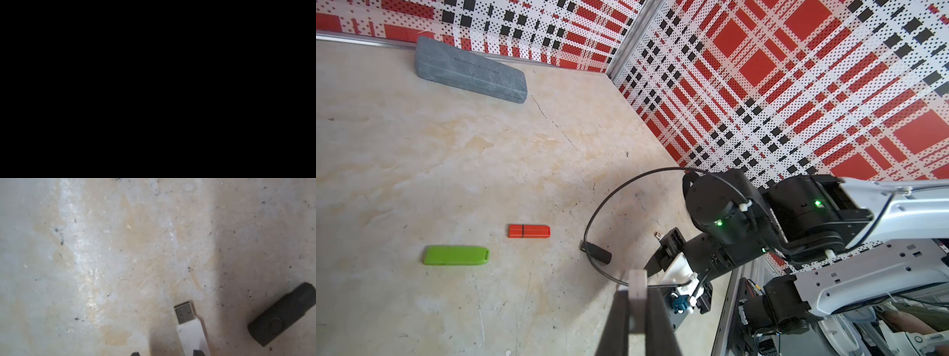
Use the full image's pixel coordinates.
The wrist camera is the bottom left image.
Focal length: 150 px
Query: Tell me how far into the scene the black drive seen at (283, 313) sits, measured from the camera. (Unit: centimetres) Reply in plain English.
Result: The range from the camera to the black drive seen at (283, 313) is 11.0cm.
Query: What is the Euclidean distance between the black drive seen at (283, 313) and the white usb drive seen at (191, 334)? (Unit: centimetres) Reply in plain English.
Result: The actual distance between the black drive seen at (283, 313) and the white usb drive seen at (191, 334) is close to 6.8cm.
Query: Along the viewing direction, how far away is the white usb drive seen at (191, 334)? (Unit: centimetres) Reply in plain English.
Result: Along the camera's viewing axis, the white usb drive seen at (191, 334) is 11.1cm out.
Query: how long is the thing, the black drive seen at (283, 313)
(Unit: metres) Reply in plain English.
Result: Along its longest axis, the black drive seen at (283, 313) measures 0.056m.
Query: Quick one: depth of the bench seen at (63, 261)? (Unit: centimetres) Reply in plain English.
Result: The bench seen at (63, 261) is at a depth of 10.1cm.
